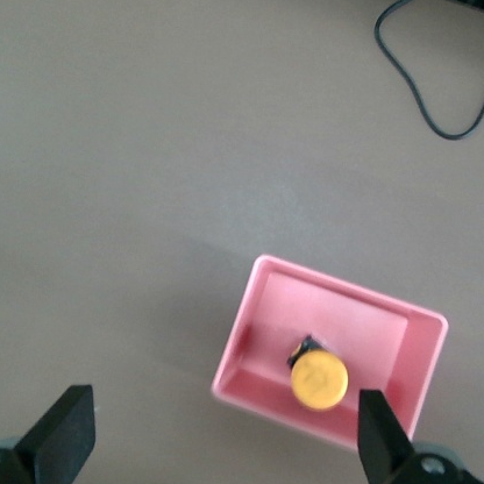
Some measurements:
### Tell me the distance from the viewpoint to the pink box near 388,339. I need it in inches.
15.3

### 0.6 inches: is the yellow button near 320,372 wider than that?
Yes.

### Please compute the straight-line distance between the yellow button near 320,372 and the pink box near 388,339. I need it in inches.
4.1

